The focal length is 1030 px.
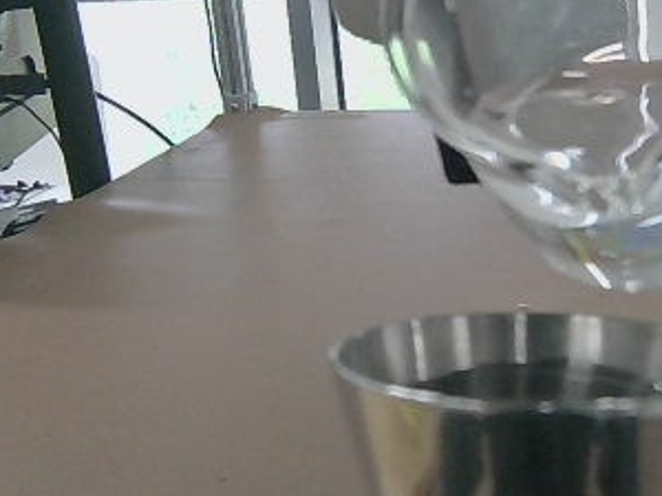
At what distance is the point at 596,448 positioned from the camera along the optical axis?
166 mm

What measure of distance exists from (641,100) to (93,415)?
0.494 meters

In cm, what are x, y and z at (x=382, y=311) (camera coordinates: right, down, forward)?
(3.4, 4.2, 67.8)

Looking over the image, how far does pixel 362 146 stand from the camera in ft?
3.587

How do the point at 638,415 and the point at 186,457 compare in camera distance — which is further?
the point at 186,457

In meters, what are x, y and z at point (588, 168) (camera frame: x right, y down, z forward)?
(0.038, -0.012, 0.148)

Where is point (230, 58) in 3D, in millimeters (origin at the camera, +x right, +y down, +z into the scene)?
(-123, -233, 1267)

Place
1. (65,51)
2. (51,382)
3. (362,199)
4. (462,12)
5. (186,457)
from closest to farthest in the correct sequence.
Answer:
(462,12)
(186,457)
(51,382)
(362,199)
(65,51)

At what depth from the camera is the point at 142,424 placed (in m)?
0.573

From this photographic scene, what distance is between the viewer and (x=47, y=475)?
1.758ft

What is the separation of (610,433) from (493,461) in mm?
20

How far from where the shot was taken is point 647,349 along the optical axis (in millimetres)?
237

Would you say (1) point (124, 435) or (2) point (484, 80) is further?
(1) point (124, 435)

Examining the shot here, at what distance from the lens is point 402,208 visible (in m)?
0.881

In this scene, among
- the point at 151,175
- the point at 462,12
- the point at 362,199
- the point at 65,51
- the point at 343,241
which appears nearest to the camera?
the point at 462,12

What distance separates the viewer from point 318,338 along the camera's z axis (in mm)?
649

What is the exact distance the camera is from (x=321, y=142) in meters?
1.133

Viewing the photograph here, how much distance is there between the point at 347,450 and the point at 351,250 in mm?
290

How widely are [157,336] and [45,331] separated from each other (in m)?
0.083

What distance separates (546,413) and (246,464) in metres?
0.373

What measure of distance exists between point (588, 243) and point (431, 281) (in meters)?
0.546

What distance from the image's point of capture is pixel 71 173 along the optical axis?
1.043 m

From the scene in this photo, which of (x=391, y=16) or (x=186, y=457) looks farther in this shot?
(x=186, y=457)
